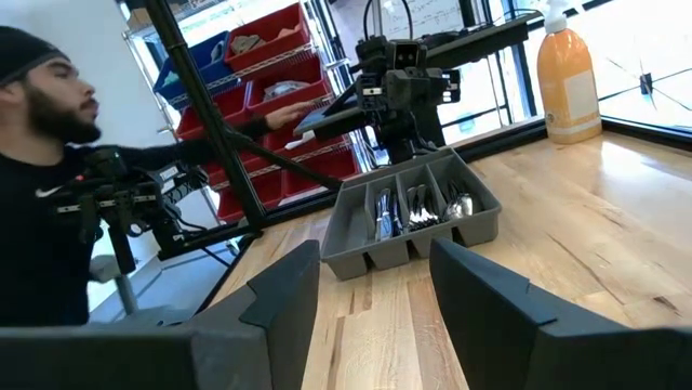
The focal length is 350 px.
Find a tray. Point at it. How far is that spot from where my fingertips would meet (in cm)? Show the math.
Where the fingertips would meet: at (380, 257), depth ≈ 10.9 cm
Tray: at (446, 163), depth ≈ 66.2 cm
Ahead = object depth − fingertip depth = 66.2 − 10.9 = 55.3 cm
Right of the fingertips ≈ 17.7 cm
Down from the fingertips ≈ -8.3 cm
Straight-line distance = √(ahead² + right² + down²) = √(55.3² + 17.7² + (-8.3)²) = 58.7 cm
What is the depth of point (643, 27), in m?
2.579
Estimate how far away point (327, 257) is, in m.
0.459
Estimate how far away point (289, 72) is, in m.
2.443
